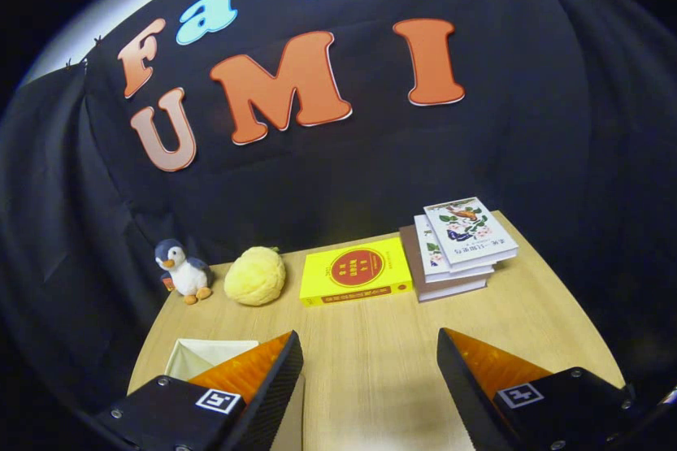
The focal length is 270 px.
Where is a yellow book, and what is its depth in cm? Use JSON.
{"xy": [355, 272], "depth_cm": 62.2}
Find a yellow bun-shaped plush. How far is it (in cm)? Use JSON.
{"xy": [254, 280], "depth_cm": 58.8}
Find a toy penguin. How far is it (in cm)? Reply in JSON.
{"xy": [185, 268], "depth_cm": 64.7}
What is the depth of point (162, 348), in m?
0.505
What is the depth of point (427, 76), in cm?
59.9
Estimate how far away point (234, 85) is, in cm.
60.0
